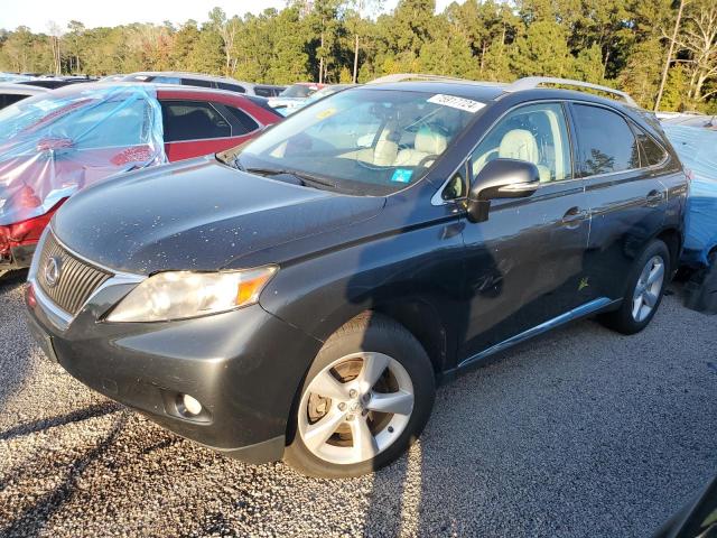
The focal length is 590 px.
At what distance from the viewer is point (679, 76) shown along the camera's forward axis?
3581cm

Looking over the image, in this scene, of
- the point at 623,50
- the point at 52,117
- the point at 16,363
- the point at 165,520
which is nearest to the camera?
the point at 165,520

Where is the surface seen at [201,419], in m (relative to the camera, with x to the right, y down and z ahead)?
(-0.58, 0.56, 2.19)

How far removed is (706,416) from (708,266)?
9.48 feet

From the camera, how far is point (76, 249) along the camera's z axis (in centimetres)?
249

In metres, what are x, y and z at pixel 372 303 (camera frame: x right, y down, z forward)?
(0.06, 0.14, 2.45)

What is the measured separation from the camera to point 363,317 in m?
2.49

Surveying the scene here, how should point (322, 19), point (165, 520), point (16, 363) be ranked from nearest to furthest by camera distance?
point (165, 520) → point (16, 363) → point (322, 19)

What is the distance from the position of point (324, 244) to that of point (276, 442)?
0.80m

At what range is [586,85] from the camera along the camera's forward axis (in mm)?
4117

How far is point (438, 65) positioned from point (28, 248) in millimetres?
43438

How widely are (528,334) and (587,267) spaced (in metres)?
0.63

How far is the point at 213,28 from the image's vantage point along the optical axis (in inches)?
2771

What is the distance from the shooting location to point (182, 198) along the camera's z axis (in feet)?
8.82

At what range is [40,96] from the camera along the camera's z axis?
5809 millimetres

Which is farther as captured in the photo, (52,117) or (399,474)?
(52,117)

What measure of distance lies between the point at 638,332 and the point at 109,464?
3.82 m

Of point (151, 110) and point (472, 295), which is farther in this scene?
point (151, 110)

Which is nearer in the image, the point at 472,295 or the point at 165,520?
the point at 165,520

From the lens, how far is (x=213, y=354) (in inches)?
82.4

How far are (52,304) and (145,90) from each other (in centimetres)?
381

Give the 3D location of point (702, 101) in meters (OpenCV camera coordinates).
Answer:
(21.61, -10.51, 37.03)

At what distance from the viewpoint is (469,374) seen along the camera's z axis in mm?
3676
